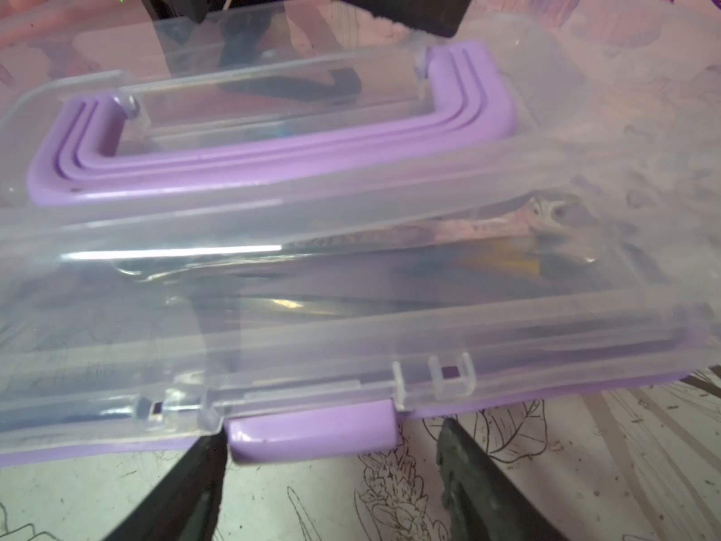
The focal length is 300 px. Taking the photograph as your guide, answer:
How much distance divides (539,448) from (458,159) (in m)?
0.144

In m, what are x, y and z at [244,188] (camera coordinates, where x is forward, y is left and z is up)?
(0.076, 0.030, 0.020)

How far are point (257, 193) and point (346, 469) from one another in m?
0.134

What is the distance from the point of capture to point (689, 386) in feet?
0.568

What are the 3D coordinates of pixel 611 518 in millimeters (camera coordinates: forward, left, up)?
(145, -108, -101)

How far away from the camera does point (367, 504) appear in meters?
0.145

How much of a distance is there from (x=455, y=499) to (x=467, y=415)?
0.269 ft

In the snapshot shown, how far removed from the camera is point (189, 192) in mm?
73

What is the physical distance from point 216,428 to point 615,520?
0.569 ft

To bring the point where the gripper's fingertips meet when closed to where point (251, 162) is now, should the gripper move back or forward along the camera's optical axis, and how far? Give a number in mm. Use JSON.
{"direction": "back", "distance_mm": 24}

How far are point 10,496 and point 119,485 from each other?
5.8 cm

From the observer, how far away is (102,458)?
0.151 m

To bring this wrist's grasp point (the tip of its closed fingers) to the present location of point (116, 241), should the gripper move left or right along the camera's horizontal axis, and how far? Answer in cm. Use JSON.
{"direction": "left", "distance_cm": 5.6}

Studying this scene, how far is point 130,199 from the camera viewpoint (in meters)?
0.072

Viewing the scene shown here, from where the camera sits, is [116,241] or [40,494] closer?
[116,241]

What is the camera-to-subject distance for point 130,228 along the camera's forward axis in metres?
0.075

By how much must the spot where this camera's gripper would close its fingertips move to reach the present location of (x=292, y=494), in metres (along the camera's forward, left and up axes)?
(0.050, 0.025, -0.052)

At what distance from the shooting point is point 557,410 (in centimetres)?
16.6

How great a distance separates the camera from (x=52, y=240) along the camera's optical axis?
0.073 metres

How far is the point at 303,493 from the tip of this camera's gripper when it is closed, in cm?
7.4

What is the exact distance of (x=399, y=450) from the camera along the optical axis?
15.6 centimetres

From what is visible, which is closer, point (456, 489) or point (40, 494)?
point (456, 489)

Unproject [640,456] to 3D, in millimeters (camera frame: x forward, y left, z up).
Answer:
(157, -130, -81)

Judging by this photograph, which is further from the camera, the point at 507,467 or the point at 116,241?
the point at 507,467

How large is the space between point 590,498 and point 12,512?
0.913ft
